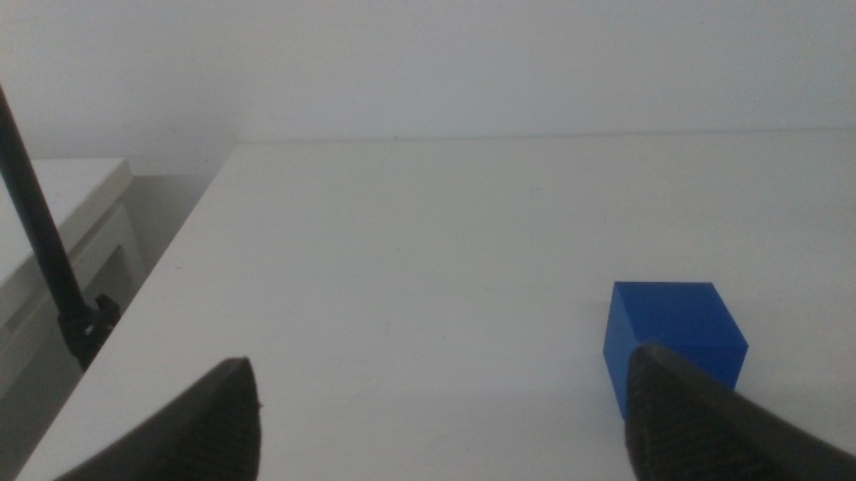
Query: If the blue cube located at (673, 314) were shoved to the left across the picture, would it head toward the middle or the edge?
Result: The middle
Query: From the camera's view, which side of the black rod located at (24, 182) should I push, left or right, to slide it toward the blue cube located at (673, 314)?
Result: Left
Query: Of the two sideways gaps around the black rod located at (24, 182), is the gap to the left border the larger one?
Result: No
